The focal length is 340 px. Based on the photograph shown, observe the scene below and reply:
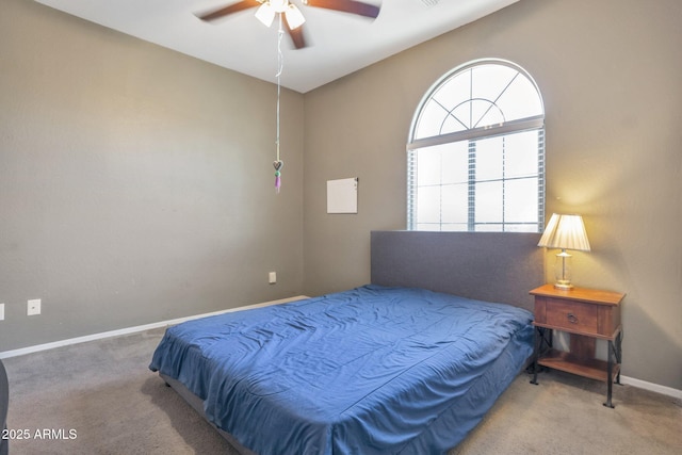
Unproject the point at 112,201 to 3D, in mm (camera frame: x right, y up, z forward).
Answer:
(-2070, 232, 3119)

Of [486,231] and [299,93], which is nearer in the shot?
[486,231]

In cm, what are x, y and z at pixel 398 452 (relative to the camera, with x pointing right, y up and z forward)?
(21, -83, 127)

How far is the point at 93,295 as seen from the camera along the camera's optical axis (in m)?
3.03

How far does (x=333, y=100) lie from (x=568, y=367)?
11.4ft

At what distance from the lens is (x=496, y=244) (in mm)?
2742

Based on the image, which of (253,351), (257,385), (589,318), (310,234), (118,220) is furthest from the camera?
(310,234)

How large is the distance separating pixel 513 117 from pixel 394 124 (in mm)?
1126

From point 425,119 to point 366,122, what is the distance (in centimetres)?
70

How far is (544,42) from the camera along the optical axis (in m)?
2.57

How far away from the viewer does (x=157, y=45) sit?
332 centimetres

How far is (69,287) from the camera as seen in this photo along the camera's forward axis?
115 inches

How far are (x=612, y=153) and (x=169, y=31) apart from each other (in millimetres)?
3653

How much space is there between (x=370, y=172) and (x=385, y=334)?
213 cm

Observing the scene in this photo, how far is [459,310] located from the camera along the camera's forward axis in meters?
2.50

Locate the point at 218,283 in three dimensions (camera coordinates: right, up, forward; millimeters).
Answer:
(-1342, -621, 3789)

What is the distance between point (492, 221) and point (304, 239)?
7.91ft

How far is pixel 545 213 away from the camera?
102 inches

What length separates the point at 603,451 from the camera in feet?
5.24

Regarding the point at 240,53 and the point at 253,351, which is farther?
the point at 240,53

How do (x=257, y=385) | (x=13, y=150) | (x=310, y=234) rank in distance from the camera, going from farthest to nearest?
1. (x=310, y=234)
2. (x=13, y=150)
3. (x=257, y=385)

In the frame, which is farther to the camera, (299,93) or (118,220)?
(299,93)

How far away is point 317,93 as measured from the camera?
171 inches
